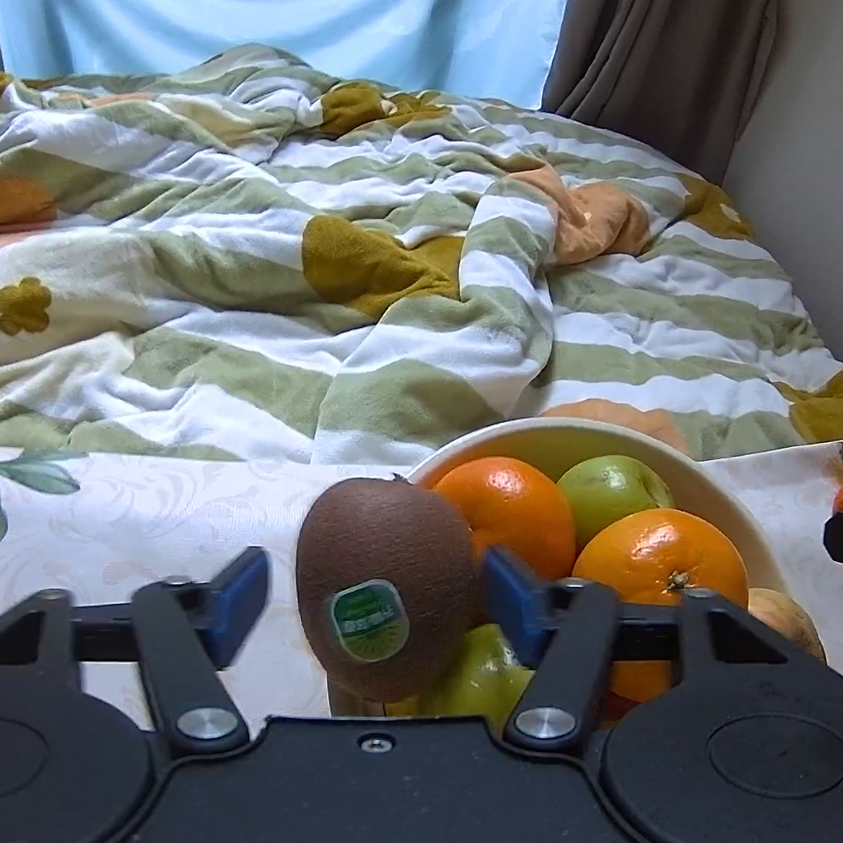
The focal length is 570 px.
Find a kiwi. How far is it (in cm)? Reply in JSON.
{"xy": [386, 572], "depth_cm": 13.6}
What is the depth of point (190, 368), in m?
0.497
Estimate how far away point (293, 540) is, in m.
0.222
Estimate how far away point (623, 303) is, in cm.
65.1
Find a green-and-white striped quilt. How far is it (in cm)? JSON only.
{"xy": [250, 253], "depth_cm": 54.6}
